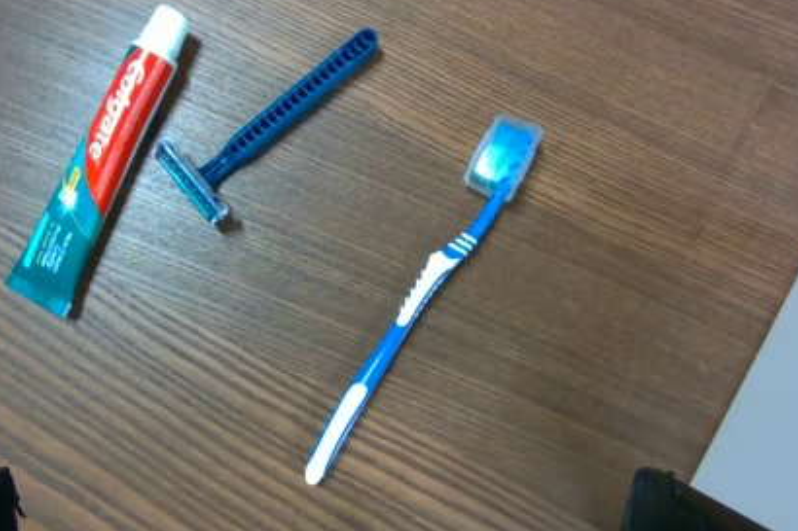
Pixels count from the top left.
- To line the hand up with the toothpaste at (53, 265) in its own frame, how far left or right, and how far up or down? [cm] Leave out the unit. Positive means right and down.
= -12.0, 4.7
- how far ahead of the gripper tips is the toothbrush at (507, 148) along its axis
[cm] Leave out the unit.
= 20.4
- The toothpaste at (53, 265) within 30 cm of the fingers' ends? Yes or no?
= yes
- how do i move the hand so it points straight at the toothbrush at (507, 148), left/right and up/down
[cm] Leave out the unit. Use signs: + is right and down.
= 8.1, 0.0
